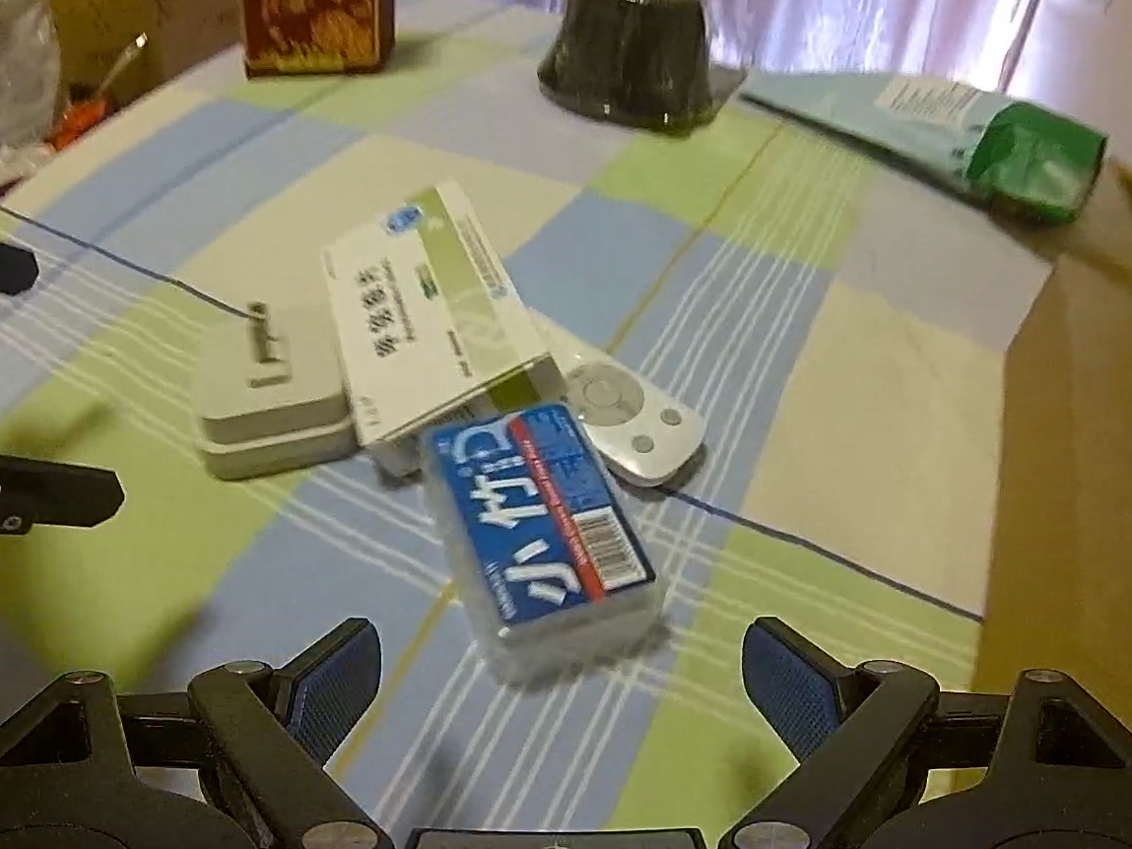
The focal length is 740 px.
1. Is the breadth of the box located at 438,342 smaller than 3cm? Answer yes or no.
no
2. What is the depth value of the white remote located at 641,430 in centimeters?
The scene depth at the white remote located at 641,430 is 26.1cm.
3. Find the distance between the box located at 438,342 and the camera. Measure in centimeters.
The box located at 438,342 sits 25.1cm from the camera.
